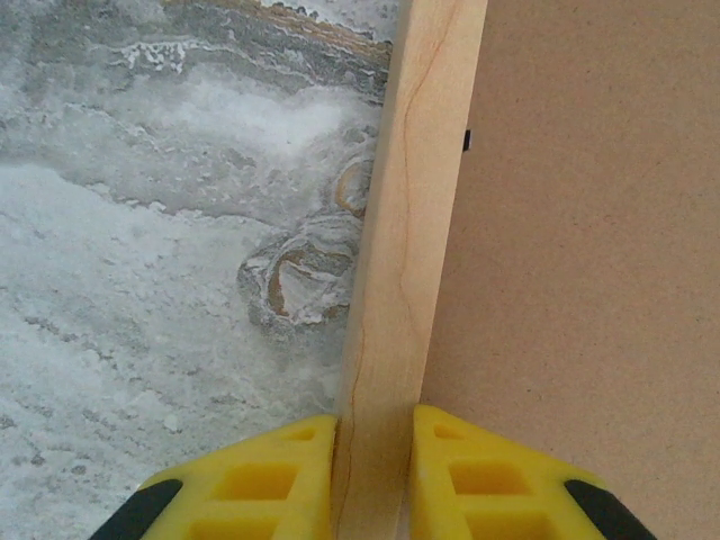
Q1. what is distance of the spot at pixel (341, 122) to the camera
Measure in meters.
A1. 0.098

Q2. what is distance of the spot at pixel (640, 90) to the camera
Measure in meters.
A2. 0.108

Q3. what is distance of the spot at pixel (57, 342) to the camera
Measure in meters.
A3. 0.091

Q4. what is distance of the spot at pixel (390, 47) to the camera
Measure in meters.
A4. 0.098

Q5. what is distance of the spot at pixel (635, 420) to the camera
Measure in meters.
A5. 0.113

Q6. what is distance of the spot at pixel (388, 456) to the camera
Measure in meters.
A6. 0.092

